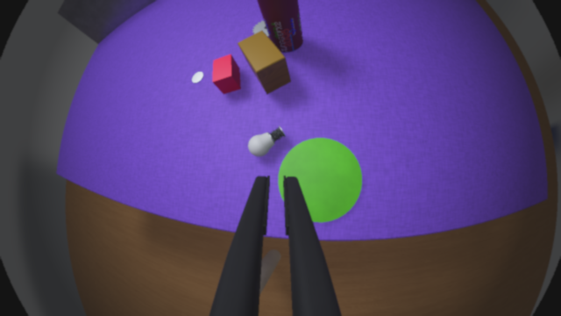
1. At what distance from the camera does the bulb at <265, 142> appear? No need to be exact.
Maybe 9 inches.
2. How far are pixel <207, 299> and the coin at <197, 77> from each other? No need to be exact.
Best guess: 61 inches.
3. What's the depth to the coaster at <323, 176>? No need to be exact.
Maybe 9 inches.
